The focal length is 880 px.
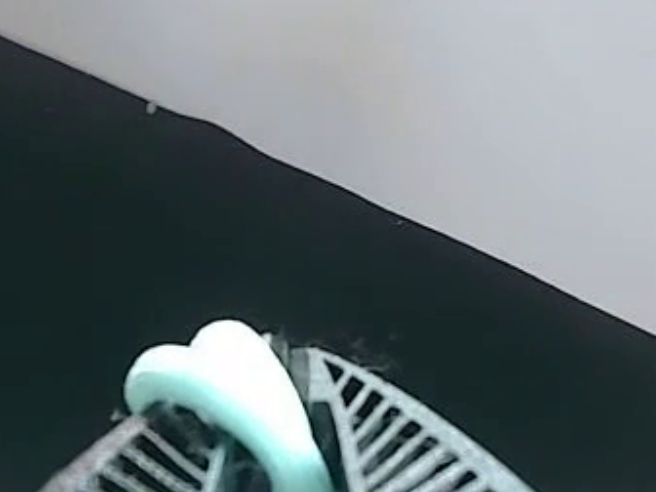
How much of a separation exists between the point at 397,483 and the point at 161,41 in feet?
1.588

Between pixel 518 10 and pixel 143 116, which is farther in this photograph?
pixel 143 116

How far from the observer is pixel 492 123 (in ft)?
1.488

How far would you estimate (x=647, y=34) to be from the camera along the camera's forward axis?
37.4 centimetres

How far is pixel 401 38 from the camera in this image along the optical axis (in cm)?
44.6

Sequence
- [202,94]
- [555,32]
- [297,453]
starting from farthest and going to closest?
[202,94]
[555,32]
[297,453]

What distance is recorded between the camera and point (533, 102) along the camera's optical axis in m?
0.431

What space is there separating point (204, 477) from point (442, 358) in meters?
0.391

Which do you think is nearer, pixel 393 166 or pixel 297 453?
pixel 297 453

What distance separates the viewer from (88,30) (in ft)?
1.909

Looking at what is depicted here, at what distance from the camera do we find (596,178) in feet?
1.457

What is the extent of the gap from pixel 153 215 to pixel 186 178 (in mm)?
35

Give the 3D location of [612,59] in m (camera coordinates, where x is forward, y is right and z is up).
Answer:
(0.391, 0.128, 0.084)

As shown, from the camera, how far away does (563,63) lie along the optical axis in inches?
15.99

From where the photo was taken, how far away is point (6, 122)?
0.613m

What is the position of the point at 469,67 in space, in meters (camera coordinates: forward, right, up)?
(0.436, 0.071, 0.090)

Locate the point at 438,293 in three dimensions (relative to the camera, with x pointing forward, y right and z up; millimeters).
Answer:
(519, 65, -28)

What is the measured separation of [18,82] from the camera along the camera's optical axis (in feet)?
2.101

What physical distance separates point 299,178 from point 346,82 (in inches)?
4.30

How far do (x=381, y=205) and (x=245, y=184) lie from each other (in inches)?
3.67

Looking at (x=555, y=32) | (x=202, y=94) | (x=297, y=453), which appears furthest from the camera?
(x=202, y=94)

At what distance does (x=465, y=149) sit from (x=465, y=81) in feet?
0.147
